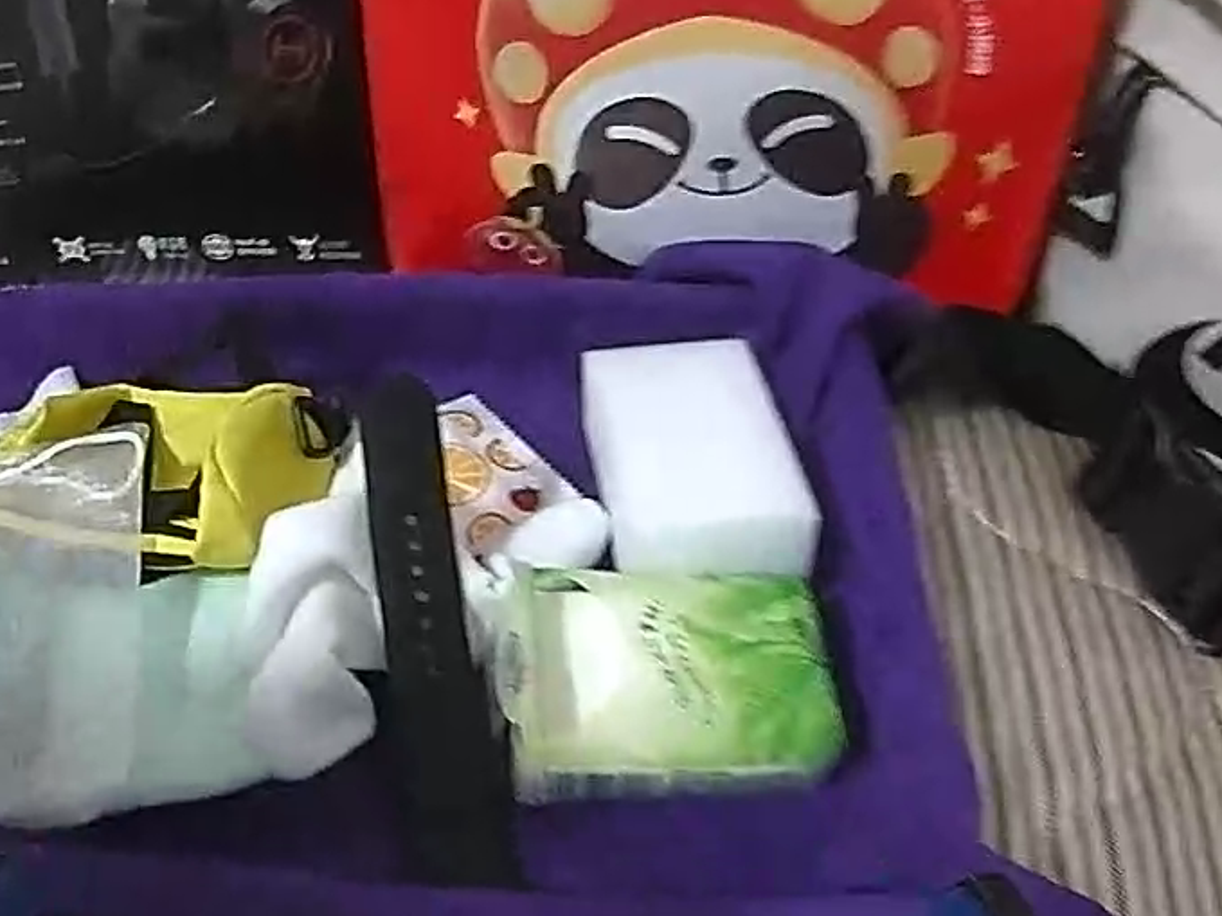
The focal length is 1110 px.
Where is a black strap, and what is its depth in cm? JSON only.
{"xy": [440, 641], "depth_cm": 26.5}
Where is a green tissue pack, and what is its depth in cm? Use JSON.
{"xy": [672, 675], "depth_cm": 24.6}
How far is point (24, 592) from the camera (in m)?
0.28
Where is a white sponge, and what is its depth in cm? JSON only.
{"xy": [691, 458], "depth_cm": 28.7}
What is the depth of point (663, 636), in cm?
25.4
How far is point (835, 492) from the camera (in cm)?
29.7
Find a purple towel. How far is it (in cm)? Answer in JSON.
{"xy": [711, 873], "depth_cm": 24.2}
